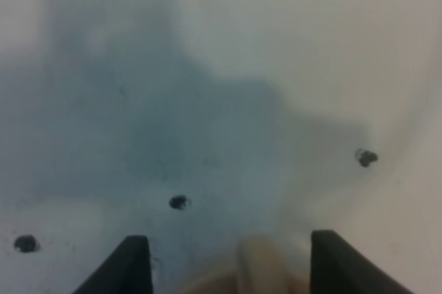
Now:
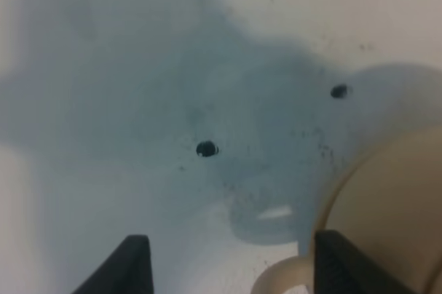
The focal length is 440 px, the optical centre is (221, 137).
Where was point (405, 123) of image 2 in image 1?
[237, 244]
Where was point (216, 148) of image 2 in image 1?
[37, 244]
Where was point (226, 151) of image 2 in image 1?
[47, 248]
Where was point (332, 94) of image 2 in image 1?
[170, 203]
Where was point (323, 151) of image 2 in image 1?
[153, 262]
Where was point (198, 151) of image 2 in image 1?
[16, 245]
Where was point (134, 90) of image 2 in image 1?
out of view
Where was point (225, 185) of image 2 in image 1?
[39, 287]
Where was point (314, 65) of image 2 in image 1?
[158, 172]
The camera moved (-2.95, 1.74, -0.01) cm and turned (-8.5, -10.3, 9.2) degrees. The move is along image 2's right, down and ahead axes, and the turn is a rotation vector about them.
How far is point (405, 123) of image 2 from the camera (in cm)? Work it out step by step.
Match in image 1: (237, 244)
Lens distortion: small
Without the rotation = (237, 244) rotated by (8.5, 10.3, -9.2) degrees = (328, 168)
Parallax in x = 328 − 405 = -77 px
Pixels from centre = 328 − 221 = 107 px
Depth = (focal length × move right − pixels from centre × move ahead) ÷ parallax = (440 × (-2.95) − 107 × (-0.01)) ÷ (-77) = (-1298 − (-1.07)) ÷ (-77) = -1296.93 ÷ (-77) = 16.8 cm
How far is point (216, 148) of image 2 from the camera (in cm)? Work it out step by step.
Match in image 1: (37, 244)
Lens distortion: small
Without the rotation = (37, 244) rotated by (8.5, 10.3, -9.2) degrees = (140, 193)
Parallax in x = 140 − 216 = -76 px
Pixels from centre = 140 − 221 = -81 px
Depth = (focal length × move right − pixels from centre × move ahead) ÷ parallax = (440 × (-2.95) − (-81) × (-0.01)) ÷ (-76) = (-1298 − 0.81) ÷ (-76) = -1298.81 ÷ (-76) = 17.1 cm
